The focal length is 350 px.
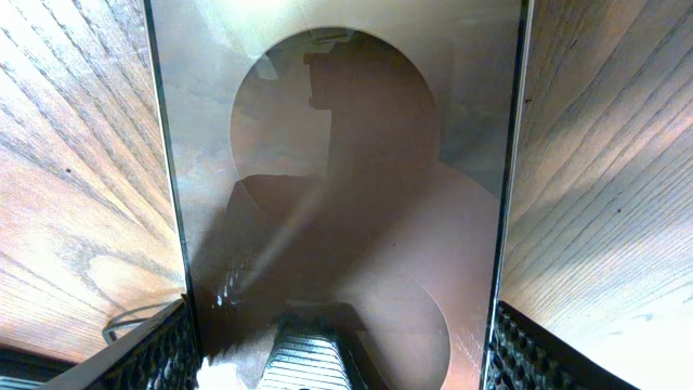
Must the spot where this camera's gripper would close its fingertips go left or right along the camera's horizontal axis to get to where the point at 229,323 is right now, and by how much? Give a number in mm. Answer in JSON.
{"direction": "left", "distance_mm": 30}

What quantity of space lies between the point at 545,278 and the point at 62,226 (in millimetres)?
329

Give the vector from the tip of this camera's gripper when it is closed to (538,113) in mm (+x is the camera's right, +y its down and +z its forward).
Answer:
(73, -65, 38)

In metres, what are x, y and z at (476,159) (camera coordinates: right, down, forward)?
(0.027, -0.008, 0.076)

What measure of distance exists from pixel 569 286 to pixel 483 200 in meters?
0.302

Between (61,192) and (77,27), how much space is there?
81 millimetres

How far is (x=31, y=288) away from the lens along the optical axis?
0.686 ft

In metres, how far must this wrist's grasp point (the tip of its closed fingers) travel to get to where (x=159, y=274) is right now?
0.164

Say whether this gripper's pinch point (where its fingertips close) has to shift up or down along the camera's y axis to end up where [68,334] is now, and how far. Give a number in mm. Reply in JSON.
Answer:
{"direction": "down", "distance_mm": 78}

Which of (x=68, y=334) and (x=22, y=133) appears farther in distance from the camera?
(x=68, y=334)

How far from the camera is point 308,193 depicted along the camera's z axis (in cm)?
7.8

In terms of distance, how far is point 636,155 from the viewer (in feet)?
0.534

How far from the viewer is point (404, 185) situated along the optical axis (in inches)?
3.05

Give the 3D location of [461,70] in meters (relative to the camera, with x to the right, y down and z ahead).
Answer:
(0.022, -0.025, 0.070)

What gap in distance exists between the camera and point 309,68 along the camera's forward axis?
0.070 metres

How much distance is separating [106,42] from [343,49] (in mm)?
71

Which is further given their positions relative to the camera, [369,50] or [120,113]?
[120,113]

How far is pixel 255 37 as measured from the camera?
0.224 feet

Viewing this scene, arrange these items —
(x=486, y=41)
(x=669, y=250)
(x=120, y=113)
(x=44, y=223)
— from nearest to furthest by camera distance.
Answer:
(x=486, y=41) < (x=120, y=113) < (x=44, y=223) < (x=669, y=250)

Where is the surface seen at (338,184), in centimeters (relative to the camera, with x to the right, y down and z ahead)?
(-0.2, -0.2, 7.8)

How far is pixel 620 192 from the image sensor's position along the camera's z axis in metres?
0.188

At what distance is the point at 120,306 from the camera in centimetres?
24.6

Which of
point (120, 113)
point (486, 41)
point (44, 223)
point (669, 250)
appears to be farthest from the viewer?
point (669, 250)

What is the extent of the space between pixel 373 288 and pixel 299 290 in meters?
0.018

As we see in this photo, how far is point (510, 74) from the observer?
0.069m

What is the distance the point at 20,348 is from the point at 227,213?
352mm
